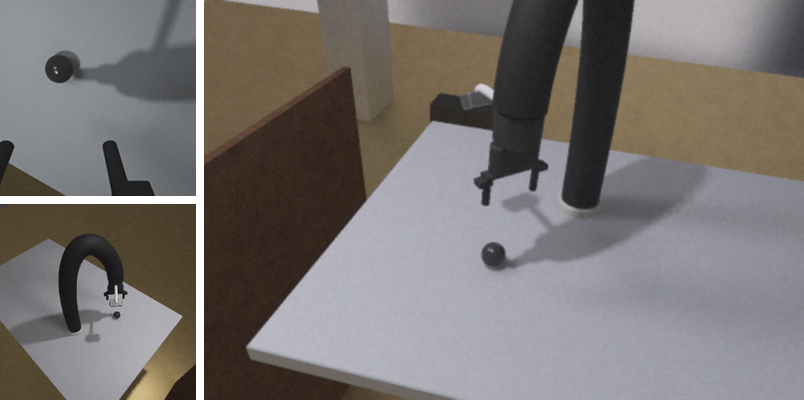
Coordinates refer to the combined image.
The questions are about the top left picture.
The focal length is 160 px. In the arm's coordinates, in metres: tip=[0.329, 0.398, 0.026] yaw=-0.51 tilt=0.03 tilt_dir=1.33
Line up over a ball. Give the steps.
Ball: at (59, 68)
Spot straight below the gripper: (65, 82)
Error right in the image ≈ -0.008 m
Error up in the image ≈ 0.026 m
Image right, in the arm's axes = (cos(yaw), sin(yaw)) = (cos(-0.51), sin(-0.51)) = (0.873, -0.488)
Image up, in the arm's axes = (-sin(yaw), cos(yaw)) = (0.488, 0.873)
Move = error right · image right + error up · image up = -0.008 · (0.873, -0.488) + 0.026 · (0.488, 0.873) = (0.006, 0.027) m
Target = tip + move = (0.329, 0.398) + (0.006, 0.027) = (0.335, 0.425) m
Length of the move = √(0.006² + 0.027²) = 0.028 m
Lined up to begin with (within 0.02 m)? 0.028 ≥ 0.02, so no
